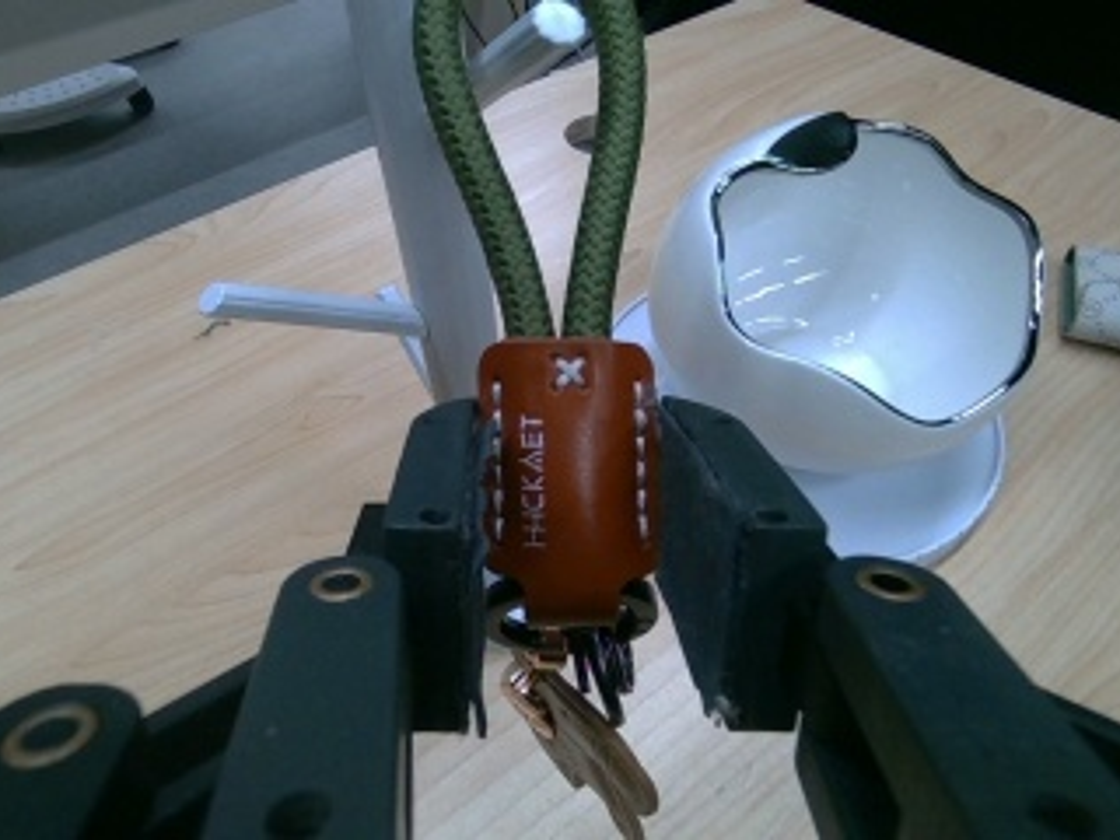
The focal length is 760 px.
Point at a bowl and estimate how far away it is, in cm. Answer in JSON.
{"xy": [873, 292], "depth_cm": 31.8}
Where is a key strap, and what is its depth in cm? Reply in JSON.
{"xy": [565, 463], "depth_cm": 9.2}
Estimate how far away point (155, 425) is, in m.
0.348
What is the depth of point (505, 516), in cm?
9.3
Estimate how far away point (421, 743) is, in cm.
25.4
